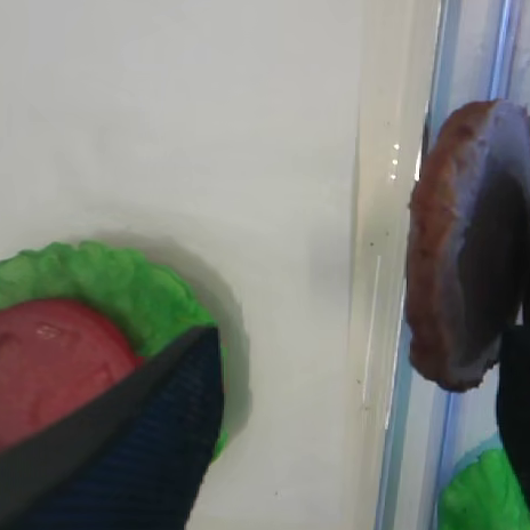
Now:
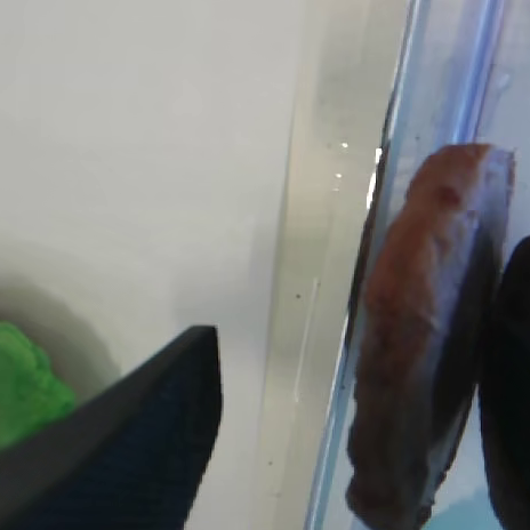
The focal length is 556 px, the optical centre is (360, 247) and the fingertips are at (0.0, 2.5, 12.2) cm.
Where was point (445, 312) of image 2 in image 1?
[464, 207]
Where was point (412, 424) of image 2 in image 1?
[446, 285]
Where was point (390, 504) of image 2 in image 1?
[437, 350]
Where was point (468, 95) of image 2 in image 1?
[498, 73]
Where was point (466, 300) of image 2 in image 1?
[487, 211]
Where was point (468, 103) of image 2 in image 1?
[498, 79]
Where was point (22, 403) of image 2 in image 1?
[177, 325]
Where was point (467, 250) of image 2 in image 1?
[481, 169]
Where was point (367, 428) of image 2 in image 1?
[415, 292]
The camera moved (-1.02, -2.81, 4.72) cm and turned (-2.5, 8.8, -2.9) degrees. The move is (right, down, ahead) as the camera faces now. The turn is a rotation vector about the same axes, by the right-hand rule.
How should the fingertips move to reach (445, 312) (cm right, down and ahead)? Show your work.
In image 1: (464, 207)
Lens distortion: small
Without the rotation = (464, 207) rotated by (2.5, -8.8, 2.9) degrees = (380, 186)
Shift in y = 186 - 312 = -126 px
Pixels from centre = 186 - 247 = -61 px
Depth = (focal length · move down - pixels from centre · move ahead) / shift = (556 · (-2.81) - (-61) · 4.72) / (-126) = (-1562.36 - (-287.92)) / (-126) = -1274.44 / (-126) = 10.1 cm
Right of the camera = (x - centre x) · depth / focal length = (445 - 360) · 10.1 / 556 = 1.5 cm
Down from the camera = (y - centre y) · depth / focal length = (312 - 247) · 10.1 / 556 = 1.2 cm
Offset = (right, down, depth) - fingertips = (1.5, 1.2, 10.1) - (0.0, 2.5, 12.2) = (1.5, -1.3, -2.1) cm
Would closing now pinch that exact spot? no
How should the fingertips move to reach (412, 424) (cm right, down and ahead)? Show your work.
In image 1: (446, 285)
Lens distortion: small
Without the rotation = (446, 285) rotated by (2.5, -8.8, 2.9) degrees = (358, 262)
Shift in y = 262 - 424 = -162 px
Pixels from centre = 262 - 247 = 15 px
Depth = (focal length · move down - pixels from centre · move ahead) / shift = (556 · (-2.81) - 15 · 4.72) / (-162) = (-1562.36 - 70.8) / (-162) = -1633.16 / (-162) = 10.1 cm
Right of the camera = (x - centre x) · depth / focal length = (412 - 360) · 10.1 / 556 = 0.9 cm
Down from the camera = (y - centre y) · depth / focal length = (424 - 247) · 10.1 / 556 = 3.2 cm
Offset = (right, down, depth) - fingertips = (0.9, 3.2, 10.1) - (0.0, 2.5, 12.2) = (0.9, 0.7, -2.1) cm
Would closing now pinch that exact spot? yes
